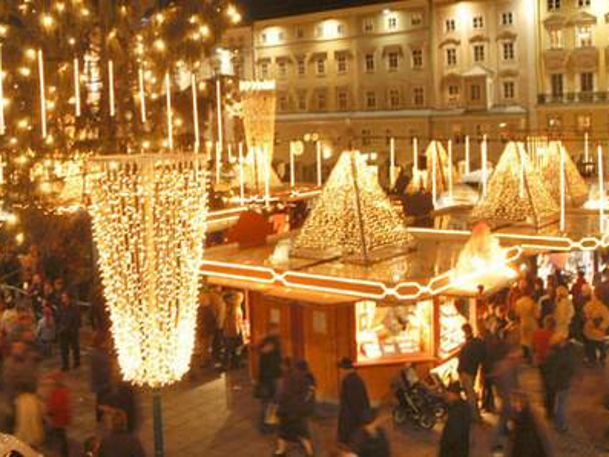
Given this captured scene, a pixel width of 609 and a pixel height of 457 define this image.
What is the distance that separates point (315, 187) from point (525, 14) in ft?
93.4

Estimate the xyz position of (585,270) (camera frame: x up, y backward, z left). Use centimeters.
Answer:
(-93, -2157, -621)

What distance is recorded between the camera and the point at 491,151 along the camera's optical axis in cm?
5542

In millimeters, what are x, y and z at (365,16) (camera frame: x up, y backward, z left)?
(13185, -60422, -3807)

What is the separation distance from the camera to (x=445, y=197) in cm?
2608

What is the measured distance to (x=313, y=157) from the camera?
206 feet

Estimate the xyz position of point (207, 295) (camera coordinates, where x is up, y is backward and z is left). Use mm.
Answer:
(-1111, -16197, 1609)

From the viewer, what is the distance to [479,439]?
12.4m

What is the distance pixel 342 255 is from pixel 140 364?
515 cm

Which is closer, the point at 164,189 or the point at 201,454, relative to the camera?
the point at 164,189

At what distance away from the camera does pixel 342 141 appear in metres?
60.5

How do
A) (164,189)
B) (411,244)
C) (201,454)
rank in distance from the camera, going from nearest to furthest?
1. (164,189)
2. (201,454)
3. (411,244)

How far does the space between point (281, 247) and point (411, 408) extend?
11.5ft

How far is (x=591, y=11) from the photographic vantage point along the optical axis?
5322 centimetres

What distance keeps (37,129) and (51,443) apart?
7264 millimetres

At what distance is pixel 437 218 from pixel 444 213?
617mm

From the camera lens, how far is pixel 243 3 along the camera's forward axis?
6742cm

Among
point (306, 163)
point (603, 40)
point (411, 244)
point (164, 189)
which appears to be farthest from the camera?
point (306, 163)

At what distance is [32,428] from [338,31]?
176 ft

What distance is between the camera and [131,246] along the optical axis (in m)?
10.1

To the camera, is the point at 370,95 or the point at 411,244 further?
the point at 370,95

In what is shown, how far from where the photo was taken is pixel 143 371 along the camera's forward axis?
1034cm

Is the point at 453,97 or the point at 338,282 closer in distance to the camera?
the point at 338,282
